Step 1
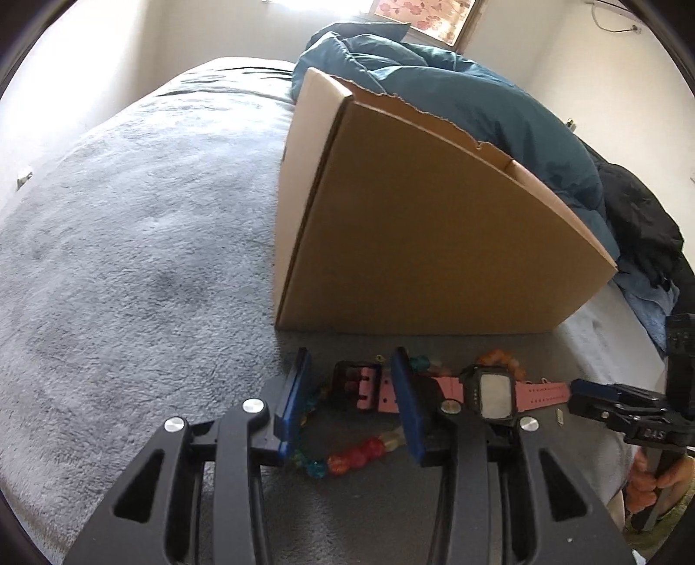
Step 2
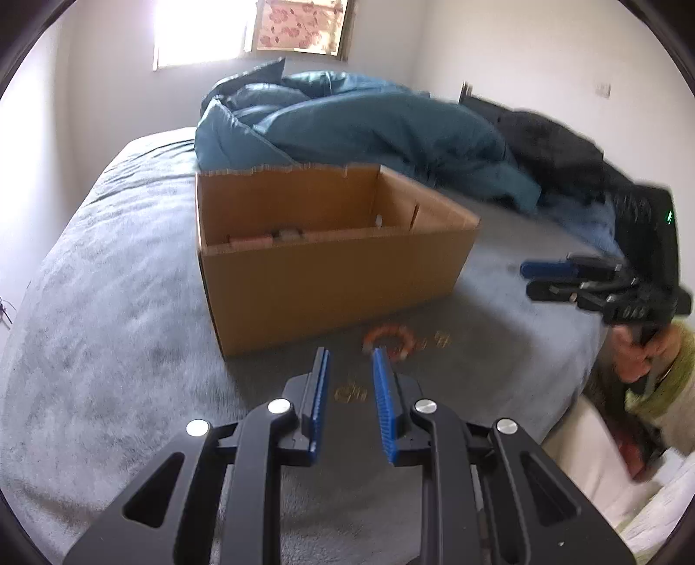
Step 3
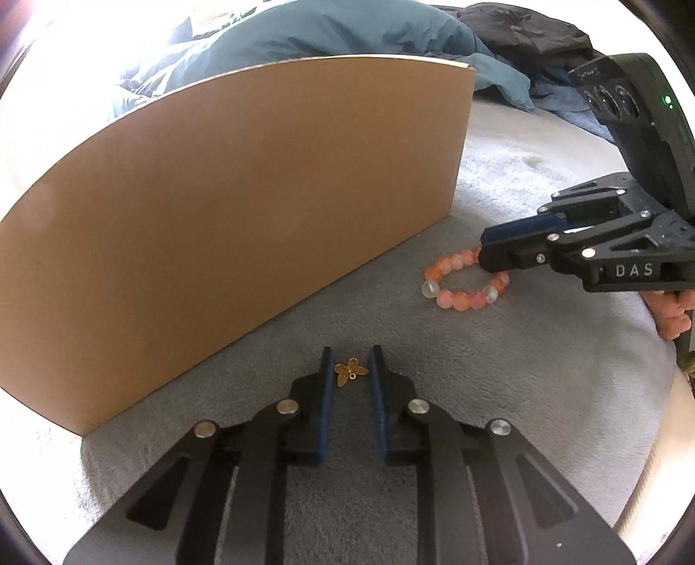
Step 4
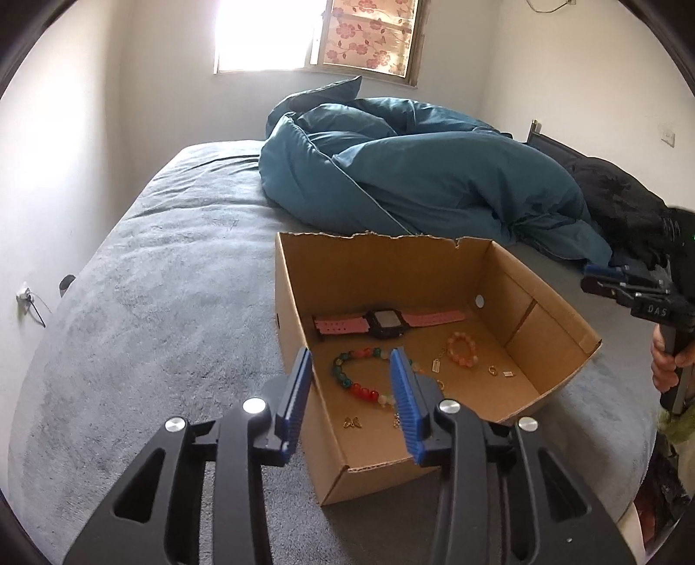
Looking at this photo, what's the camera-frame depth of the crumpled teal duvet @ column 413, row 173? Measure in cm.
46.6 cm.
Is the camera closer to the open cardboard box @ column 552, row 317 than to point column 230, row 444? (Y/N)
N.
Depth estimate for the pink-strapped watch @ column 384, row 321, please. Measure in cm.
31.0 cm.
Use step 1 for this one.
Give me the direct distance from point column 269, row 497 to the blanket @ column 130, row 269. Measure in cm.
13.8 cm.
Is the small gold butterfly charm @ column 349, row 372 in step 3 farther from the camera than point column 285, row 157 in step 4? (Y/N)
N.
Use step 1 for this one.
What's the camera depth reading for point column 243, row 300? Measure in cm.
13.5 cm.
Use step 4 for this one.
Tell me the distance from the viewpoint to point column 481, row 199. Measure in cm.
52.2 cm.
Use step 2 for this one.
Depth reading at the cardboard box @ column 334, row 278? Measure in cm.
21.8 cm.
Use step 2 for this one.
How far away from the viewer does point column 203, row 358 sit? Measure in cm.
21.0 cm.
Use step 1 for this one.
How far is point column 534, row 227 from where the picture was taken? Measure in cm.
9.9 cm.
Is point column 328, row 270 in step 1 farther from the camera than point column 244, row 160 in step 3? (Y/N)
Y.
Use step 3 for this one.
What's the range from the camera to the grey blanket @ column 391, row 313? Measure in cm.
12.9 cm.
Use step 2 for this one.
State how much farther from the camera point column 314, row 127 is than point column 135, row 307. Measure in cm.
28.4 cm.
